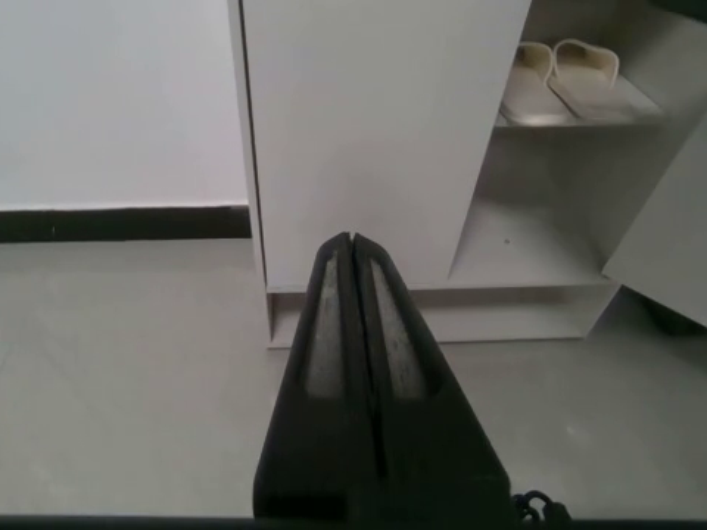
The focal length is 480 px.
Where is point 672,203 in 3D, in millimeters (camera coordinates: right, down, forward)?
(384, -74, 614)

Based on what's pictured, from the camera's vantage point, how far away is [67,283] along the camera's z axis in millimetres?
820

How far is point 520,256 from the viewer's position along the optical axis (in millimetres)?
747

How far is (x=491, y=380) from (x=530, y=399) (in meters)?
0.062

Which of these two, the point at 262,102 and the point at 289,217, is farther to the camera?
the point at 289,217

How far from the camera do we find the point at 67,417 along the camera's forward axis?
0.656 m

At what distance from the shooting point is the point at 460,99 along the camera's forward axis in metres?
0.485

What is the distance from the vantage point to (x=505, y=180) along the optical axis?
873 mm

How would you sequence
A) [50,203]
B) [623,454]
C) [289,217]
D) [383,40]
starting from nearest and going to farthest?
1. [383,40]
2. [289,217]
3. [623,454]
4. [50,203]

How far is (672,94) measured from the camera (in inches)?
24.10

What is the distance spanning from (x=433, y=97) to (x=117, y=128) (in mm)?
540

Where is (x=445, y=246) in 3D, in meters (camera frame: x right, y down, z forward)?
(0.116, -0.024, 0.631)

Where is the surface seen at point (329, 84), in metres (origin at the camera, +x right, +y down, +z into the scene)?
(-0.024, -0.169, 0.450)

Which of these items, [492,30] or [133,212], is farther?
[133,212]

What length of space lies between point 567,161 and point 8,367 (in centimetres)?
97.5

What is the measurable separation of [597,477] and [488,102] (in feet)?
1.724

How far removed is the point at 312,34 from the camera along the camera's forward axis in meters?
0.415

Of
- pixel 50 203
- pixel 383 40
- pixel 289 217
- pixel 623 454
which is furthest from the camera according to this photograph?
pixel 50 203

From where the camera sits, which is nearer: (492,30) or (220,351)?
(492,30)

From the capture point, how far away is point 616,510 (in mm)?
633

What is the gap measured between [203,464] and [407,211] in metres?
0.431

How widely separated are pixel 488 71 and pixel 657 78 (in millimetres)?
308

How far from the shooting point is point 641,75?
667 mm
